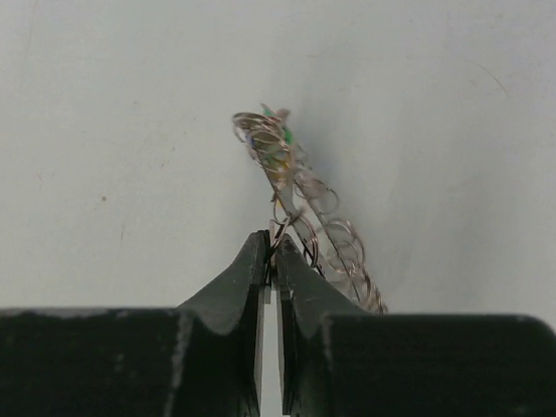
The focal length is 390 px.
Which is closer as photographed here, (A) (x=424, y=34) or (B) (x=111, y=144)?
(A) (x=424, y=34)

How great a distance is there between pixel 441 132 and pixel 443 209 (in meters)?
0.06

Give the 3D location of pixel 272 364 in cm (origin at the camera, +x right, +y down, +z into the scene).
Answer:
(-0.4, 10.5, 26.8)

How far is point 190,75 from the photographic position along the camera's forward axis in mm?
333

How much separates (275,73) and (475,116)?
0.15 metres

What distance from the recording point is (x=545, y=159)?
0.26m

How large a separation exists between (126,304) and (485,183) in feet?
0.90

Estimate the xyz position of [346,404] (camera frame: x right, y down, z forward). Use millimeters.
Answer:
(6, 19, 38)

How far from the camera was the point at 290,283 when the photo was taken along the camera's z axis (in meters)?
0.10

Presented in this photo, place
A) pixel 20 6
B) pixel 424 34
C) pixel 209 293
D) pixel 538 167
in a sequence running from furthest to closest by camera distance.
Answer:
pixel 20 6 → pixel 424 34 → pixel 538 167 → pixel 209 293

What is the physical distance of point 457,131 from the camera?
279 mm

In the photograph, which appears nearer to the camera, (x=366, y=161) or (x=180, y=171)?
(x=366, y=161)

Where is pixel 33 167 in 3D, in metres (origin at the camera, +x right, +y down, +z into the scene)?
(-0.216, -0.036, 0.342)

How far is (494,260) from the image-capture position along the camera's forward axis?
0.26m

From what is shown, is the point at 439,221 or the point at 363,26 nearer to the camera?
the point at 439,221

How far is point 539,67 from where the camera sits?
10.94 inches

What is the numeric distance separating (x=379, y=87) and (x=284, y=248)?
216 mm

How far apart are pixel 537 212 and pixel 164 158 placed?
27.4 cm

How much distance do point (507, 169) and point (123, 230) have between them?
0.29 metres

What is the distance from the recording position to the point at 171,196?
12.24 inches

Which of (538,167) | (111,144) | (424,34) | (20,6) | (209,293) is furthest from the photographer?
(20,6)

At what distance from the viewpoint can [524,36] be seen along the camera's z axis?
0.28 meters

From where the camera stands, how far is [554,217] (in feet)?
0.84
